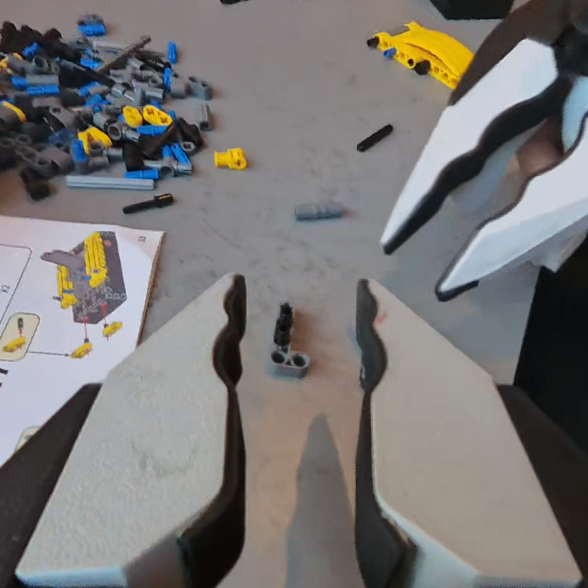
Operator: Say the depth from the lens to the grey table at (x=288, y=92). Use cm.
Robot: Depth: 32.1 cm.
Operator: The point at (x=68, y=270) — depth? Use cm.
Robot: I'd estimate 21.4 cm.
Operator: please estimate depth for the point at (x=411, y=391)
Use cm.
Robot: It's about 9.0 cm away.
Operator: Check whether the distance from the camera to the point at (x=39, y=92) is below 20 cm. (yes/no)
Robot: no
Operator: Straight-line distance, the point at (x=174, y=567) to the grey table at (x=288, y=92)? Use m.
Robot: Roughly 0.301 m in a straight line.
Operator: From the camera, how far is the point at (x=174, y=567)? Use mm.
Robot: Roughly 65 mm from the viewpoint.
